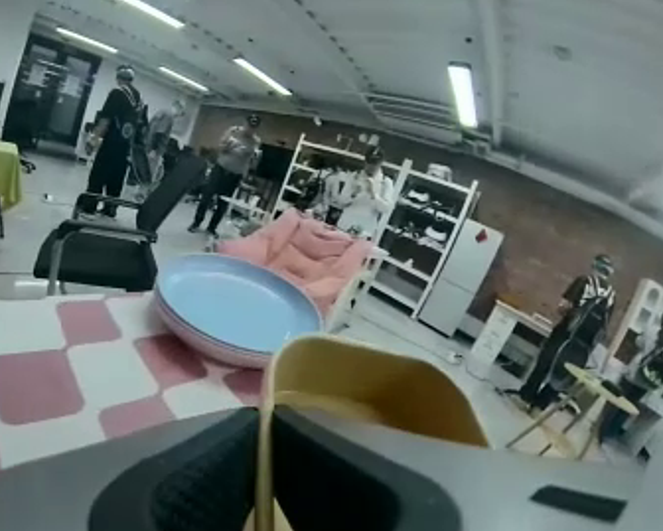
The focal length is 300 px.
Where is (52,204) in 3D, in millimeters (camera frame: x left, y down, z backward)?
(2892, -675, -2240)

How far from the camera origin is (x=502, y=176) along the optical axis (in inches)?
162.81

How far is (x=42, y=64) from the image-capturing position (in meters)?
2.665

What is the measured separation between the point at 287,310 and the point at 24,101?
5698 mm

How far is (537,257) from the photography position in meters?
3.915

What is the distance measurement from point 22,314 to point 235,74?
5793 mm

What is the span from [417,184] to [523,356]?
279.0 cm

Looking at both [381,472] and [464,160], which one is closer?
[381,472]

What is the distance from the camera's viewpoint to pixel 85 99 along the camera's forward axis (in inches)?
137.67

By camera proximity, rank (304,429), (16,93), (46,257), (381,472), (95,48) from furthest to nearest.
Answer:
(95,48)
(16,93)
(46,257)
(304,429)
(381,472)

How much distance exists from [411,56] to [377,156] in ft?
4.665

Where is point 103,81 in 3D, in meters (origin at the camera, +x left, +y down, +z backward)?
(3.692, -3.218, -3.613)

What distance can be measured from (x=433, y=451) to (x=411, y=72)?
4.210 meters

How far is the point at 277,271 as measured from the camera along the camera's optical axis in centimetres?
175.5

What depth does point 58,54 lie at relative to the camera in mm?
2791

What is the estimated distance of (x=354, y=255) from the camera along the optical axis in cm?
173.9

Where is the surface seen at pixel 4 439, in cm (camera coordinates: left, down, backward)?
(21.6, 12.5, -10.9)

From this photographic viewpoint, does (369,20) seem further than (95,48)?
No

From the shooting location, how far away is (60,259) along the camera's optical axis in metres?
0.843

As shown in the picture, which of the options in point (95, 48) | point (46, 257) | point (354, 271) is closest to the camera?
point (46, 257)

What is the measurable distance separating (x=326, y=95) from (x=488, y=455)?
18.302ft

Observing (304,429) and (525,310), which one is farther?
(525,310)

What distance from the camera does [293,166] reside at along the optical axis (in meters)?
5.126
